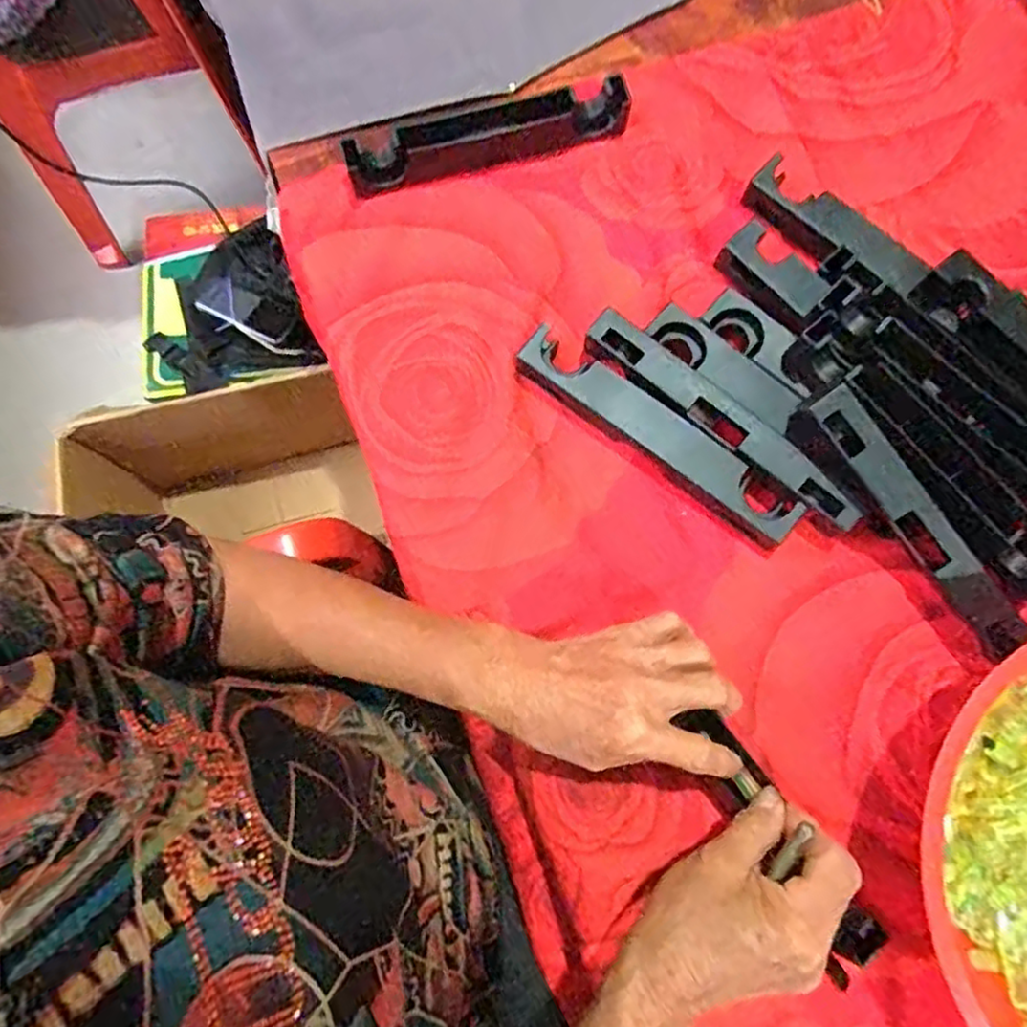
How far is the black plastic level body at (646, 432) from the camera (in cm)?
41.6
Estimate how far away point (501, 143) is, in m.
0.442
